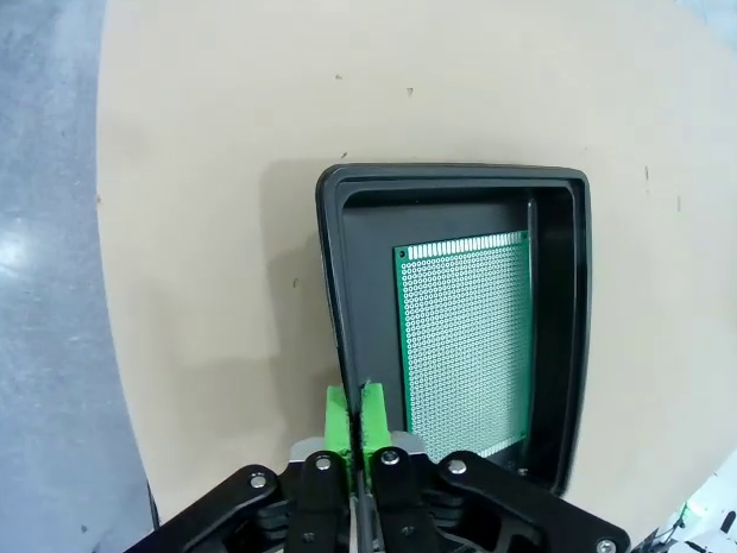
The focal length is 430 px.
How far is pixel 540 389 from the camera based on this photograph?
21.7 centimetres

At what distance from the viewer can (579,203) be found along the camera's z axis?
0.183 meters

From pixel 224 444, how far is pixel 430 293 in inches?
4.29

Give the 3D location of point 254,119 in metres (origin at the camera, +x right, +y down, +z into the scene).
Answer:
(-0.042, -0.058, 0.149)

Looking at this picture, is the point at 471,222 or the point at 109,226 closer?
the point at 109,226

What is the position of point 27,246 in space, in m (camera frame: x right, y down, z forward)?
(-0.764, -0.070, 0.750)

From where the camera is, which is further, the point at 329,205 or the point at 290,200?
the point at 290,200

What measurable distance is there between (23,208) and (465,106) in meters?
0.985

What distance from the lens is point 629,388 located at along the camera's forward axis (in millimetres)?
277

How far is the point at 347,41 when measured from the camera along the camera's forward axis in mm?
157

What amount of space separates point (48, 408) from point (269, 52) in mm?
1084

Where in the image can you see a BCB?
(465, 344)

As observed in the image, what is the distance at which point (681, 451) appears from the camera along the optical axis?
14.15 inches

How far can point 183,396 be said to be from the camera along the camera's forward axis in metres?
0.154

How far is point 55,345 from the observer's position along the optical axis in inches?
31.83

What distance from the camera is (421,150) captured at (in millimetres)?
177

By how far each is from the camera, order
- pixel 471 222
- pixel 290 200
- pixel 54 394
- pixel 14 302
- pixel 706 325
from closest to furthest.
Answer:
pixel 290 200
pixel 471 222
pixel 706 325
pixel 14 302
pixel 54 394

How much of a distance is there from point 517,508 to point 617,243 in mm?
216
